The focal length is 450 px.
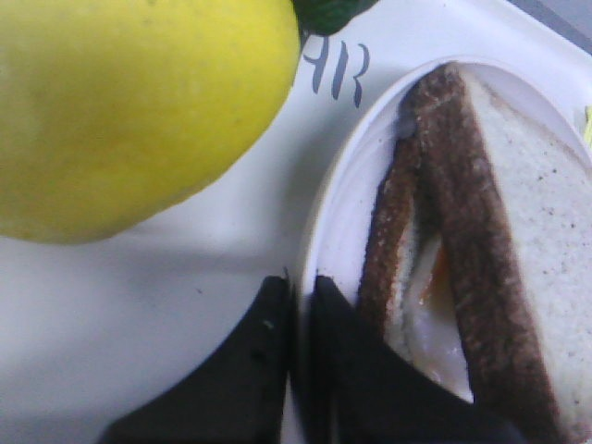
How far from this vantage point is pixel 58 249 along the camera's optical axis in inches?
4.52

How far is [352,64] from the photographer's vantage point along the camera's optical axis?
0.641ft

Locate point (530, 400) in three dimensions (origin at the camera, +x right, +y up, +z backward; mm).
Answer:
(62, -53, -121)

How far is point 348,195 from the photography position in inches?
5.85

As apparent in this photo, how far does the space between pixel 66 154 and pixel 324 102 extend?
0.120 meters

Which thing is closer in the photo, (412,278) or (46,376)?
(46,376)

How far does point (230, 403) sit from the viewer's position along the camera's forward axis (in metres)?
0.066

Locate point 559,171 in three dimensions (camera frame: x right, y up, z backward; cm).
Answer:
(10.0, 1.1, -17.4)

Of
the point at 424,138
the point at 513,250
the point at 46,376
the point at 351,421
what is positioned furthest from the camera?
the point at 424,138

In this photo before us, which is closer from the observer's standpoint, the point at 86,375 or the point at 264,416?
the point at 264,416

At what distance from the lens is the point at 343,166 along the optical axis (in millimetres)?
130

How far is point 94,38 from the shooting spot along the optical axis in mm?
74

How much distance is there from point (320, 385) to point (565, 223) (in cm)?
11.9

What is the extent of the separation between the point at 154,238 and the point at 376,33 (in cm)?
14.0

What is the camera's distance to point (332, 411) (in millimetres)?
79

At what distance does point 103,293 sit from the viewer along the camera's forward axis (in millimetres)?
119

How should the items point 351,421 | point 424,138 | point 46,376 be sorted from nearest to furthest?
point 351,421
point 46,376
point 424,138

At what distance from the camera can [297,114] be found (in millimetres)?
172

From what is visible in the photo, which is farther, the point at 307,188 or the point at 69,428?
the point at 307,188

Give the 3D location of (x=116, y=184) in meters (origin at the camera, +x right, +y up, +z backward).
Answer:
(-0.034, 0.003, -0.085)

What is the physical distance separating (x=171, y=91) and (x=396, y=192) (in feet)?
0.317

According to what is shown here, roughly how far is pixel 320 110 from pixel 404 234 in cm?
6.0

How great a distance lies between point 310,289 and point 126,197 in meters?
0.049
